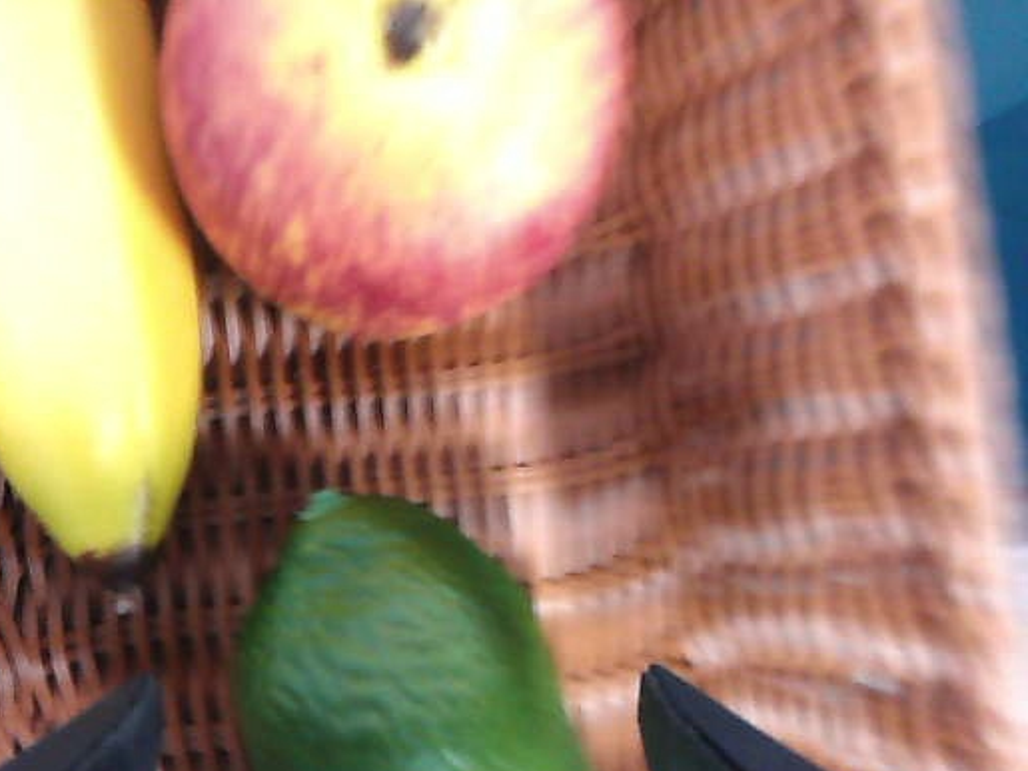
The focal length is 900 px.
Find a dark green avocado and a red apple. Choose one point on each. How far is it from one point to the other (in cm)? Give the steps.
Dark green avocado: pixel (418, 746), depth ≈ 13.0 cm
Red apple: pixel (390, 148), depth ≈ 11.8 cm
Gap in the image plane ≈ 8.1 cm
Depth gap = 13.0 - 11.8 = 1.2 cm
Total distance = √(gap in the image plane² + depth gap²) = √(8.1² + 1.2²) = 8.2 cm
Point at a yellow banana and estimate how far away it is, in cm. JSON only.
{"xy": [48, 258], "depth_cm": 13.8}
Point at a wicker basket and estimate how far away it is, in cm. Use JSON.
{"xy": [749, 458], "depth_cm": 16.6}
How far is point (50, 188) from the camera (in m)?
0.138
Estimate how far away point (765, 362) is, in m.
0.161
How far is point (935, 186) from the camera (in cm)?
13.5
